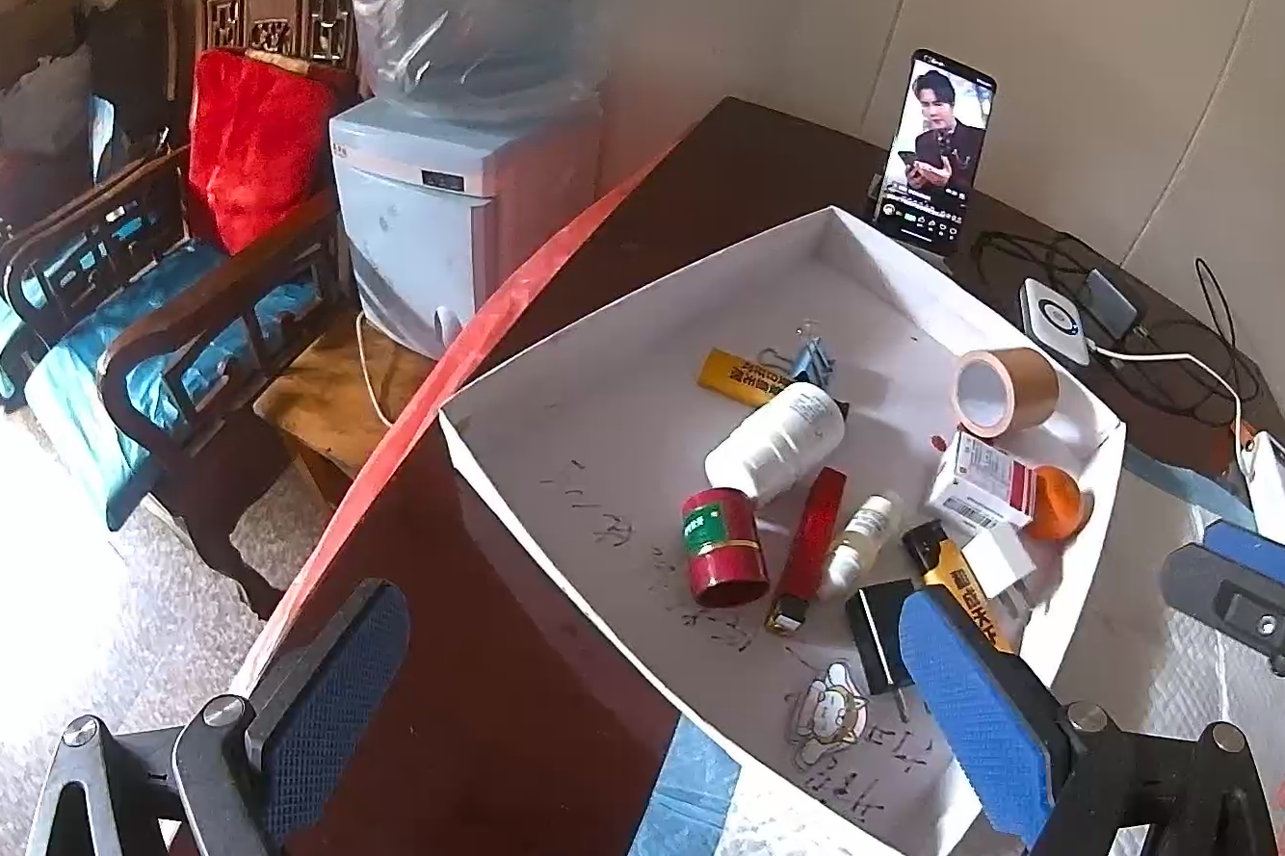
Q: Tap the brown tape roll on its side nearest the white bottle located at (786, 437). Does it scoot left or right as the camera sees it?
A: right
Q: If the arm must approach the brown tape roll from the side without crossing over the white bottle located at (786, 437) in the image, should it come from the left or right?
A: right
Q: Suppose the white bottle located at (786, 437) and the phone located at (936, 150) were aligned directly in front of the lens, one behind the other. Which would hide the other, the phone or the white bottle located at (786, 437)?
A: the white bottle
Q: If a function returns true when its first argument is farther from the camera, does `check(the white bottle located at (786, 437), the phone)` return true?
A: no
